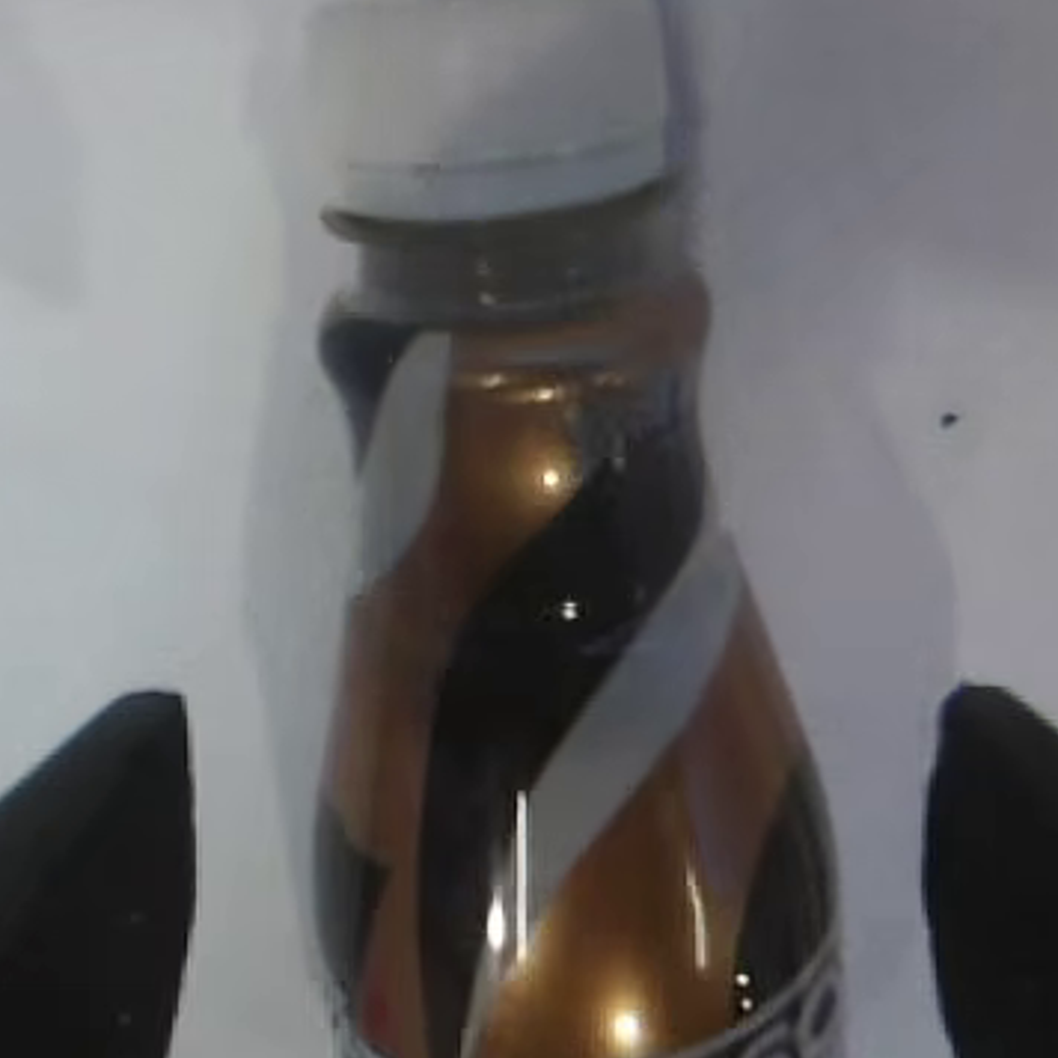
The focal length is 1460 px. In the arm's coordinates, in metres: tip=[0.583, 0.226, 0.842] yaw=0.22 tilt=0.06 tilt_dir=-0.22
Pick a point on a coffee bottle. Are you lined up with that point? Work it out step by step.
Coffee bottle: at (548, 726)
Going straight down, the gripper lands at: (556, 722)
Gap right in the image ≈ -0.001 m
Gap up in the image ≈ 0.000 m
Image right, in the arm's axes = (cos(yaw), sin(yaw)) = (cos(0.22), sin(0.22)) = (0.976, 0.218)
Image up, in the arm's axes = (-sin(yaw), cos(yaw)) = (-0.218, 0.976)
Move = gap right · image right + gap up · image up = -0.001 · (0.976, 0.218) + 0.000 · (-0.218, 0.976) = (-0.001, 0.000) m
New position = tip + move = (0.583, 0.226) + (-0.001, 0.000) = (0.582, 0.226) m
Length of the move = √((-0.001)² + 0.000²) = 0.001 m
Lined up (within 0.02 m)? 0.001 < 0.02, so yes
